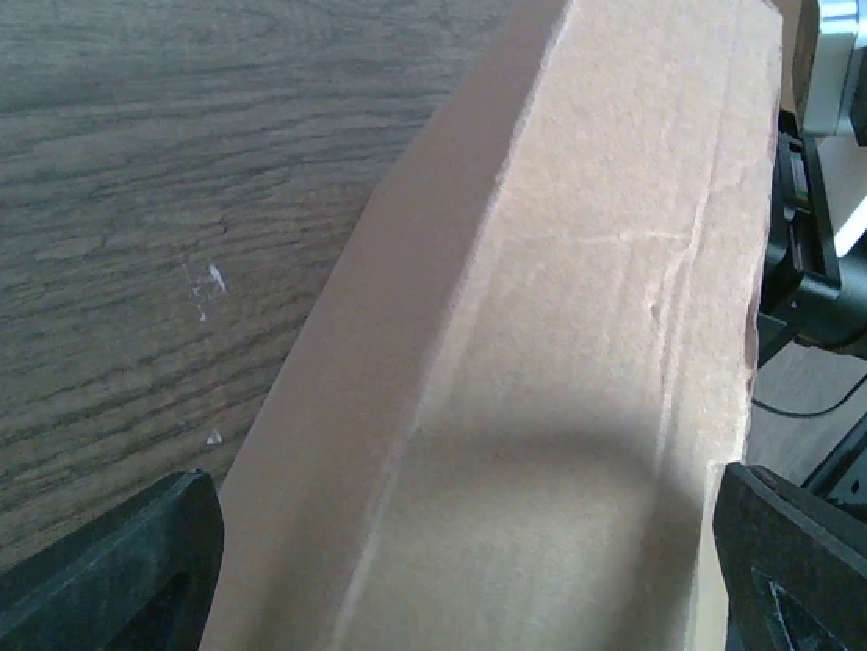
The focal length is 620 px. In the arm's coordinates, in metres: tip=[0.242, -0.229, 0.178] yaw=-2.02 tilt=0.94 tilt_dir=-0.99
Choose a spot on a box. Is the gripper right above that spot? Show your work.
Box: pixel (501, 423)
Where the gripper would land: (468, 504)
Error right in the image ≈ -0.001 m
Error up in the image ≈ 0.011 m
Image right, in the arm's axes = (cos(yaw), sin(yaw)) = (cos(-2.02), sin(-2.02)) = (-0.434, -0.901)
Image up, in the arm's axes = (-sin(yaw), cos(yaw)) = (0.901, -0.434)
Move = error right × image right + error up × image up = -0.001 × (-0.434, -0.901) + 0.011 × (0.901, -0.434) = (0.010, -0.004) m
Goal = tip + move = (0.242, -0.229) + (0.010, -0.004) = (0.252, -0.233) m
Length of the move = √(0.010² + (-0.004)²) = 0.011 m
Lined up (within 0.02 m)? 0.011 < 0.02, so yes
